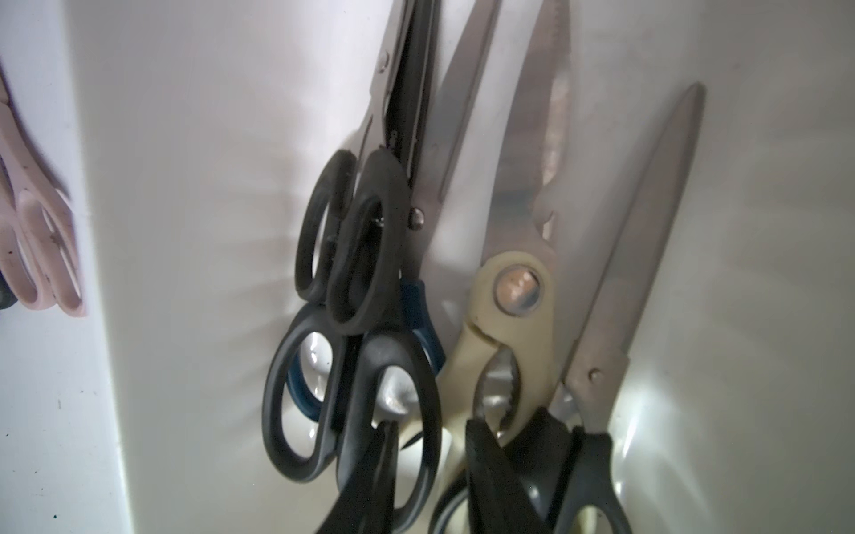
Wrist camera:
fingers -> the black handle at 356,398: lateral, vertical, depth?
[A] left: 25 mm, up: 3 mm and forward: 11 mm
[B] right: 25 mm, up: 3 mm and forward: 11 mm
A
How far forward must the end effector still travel before its fingertips draw even with the cream handle at 533,343?
13 mm
Does the cream handle at 533,343 lie on the left-hand or right-hand side of the gripper?
[A] left
[B] right
B
